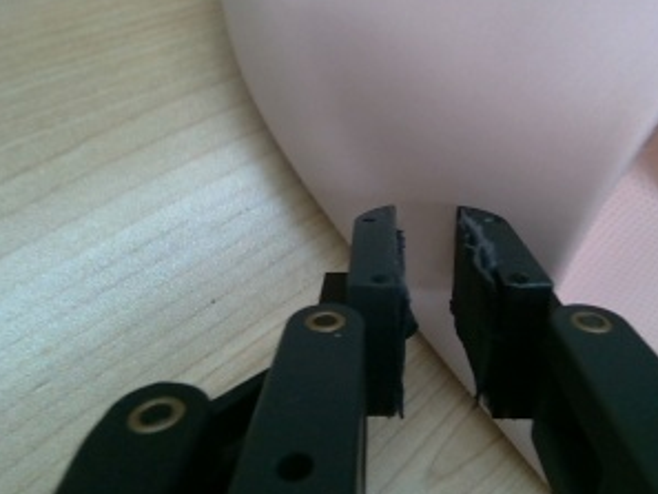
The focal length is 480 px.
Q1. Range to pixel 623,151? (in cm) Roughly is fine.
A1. 7 cm.

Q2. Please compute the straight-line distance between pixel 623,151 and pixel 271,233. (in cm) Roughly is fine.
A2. 9 cm.

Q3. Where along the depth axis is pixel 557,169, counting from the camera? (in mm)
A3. 76 mm.

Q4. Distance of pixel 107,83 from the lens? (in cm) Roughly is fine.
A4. 14 cm.

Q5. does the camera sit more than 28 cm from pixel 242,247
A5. No.

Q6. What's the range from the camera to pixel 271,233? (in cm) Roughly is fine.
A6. 14 cm.

